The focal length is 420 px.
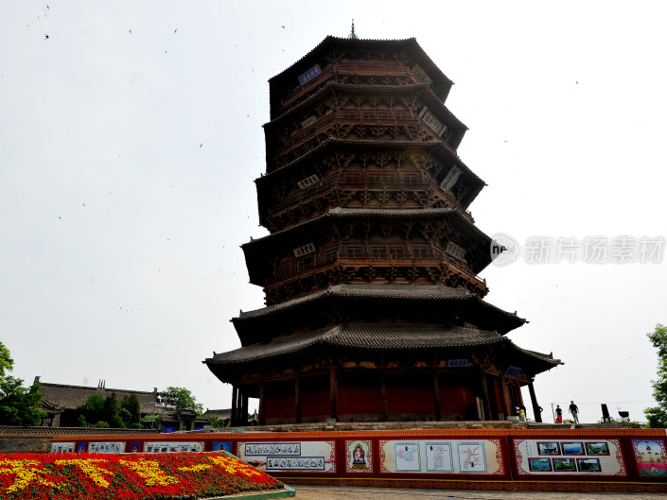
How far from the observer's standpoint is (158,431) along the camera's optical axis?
49.6m

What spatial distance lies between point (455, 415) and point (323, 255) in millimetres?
10039

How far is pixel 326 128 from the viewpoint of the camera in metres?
26.5

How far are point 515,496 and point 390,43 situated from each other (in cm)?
2704

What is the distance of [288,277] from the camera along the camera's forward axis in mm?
23626

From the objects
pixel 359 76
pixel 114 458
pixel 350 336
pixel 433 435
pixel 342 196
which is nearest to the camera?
pixel 114 458

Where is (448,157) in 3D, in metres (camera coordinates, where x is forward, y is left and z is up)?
(25.84, -7.00, 5.64)

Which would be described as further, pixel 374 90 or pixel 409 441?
pixel 374 90

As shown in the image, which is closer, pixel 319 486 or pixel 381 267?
pixel 319 486

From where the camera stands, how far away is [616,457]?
10769mm

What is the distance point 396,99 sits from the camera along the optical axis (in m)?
27.4

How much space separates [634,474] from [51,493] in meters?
12.7

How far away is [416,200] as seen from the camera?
24014mm

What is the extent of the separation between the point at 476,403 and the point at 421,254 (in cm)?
756

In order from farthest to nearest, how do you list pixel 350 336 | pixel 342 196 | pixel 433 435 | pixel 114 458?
pixel 342 196, pixel 350 336, pixel 433 435, pixel 114 458

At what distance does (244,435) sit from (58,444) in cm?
1155

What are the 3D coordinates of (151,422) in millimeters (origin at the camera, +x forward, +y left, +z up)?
(58606, 25478, -24113)

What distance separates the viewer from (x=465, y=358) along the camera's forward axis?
18.2 m

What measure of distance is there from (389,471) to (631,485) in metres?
5.99

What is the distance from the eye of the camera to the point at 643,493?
407 inches

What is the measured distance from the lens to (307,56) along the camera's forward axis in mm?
29592

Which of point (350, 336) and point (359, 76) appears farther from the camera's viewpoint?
point (359, 76)

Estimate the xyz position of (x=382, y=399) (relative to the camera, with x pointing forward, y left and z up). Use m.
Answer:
(17.62, -2.04, -6.19)
